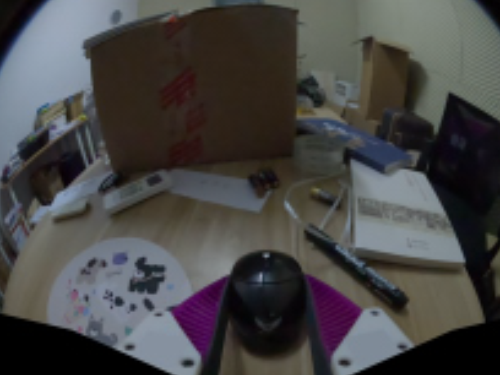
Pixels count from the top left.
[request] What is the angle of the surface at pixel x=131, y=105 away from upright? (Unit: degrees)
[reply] 1 deg.
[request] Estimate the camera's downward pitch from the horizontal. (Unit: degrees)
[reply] 32 deg.
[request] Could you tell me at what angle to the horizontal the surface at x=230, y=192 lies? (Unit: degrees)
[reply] 1 deg.
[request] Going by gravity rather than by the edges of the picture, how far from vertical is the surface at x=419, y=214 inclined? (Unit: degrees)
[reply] 89 deg.
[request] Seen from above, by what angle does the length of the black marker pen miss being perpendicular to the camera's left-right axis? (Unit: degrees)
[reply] 32 deg.
